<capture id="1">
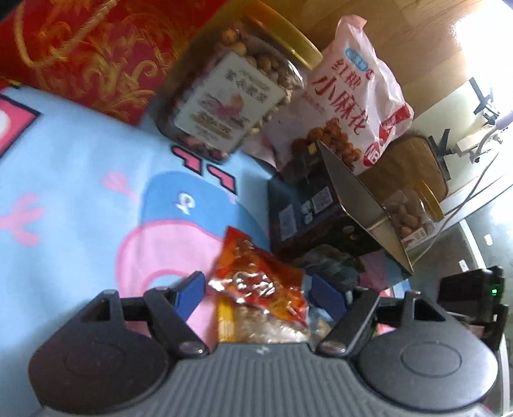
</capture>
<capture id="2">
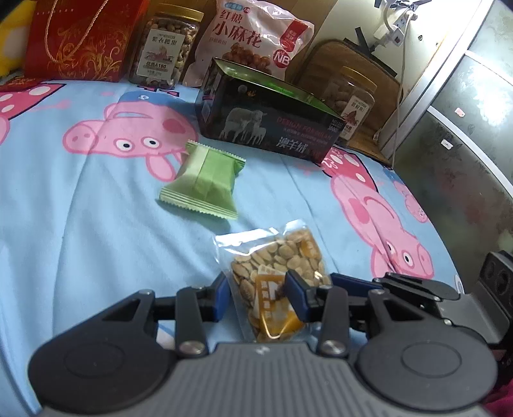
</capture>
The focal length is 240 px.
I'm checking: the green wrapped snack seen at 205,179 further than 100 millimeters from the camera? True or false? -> True.
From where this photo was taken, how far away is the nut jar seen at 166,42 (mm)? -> 284
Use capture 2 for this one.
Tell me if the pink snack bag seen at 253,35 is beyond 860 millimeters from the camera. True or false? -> False.
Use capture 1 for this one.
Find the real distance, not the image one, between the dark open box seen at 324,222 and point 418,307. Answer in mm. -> 123
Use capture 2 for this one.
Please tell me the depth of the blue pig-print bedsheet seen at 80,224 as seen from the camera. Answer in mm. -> 133
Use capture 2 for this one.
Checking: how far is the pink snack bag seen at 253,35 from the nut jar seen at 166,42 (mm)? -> 168
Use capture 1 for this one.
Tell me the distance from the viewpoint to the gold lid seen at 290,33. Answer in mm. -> 150
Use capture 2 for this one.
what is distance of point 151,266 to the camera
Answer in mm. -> 145
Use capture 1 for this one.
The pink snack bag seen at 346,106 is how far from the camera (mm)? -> 261
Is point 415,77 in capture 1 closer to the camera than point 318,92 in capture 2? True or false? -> True.
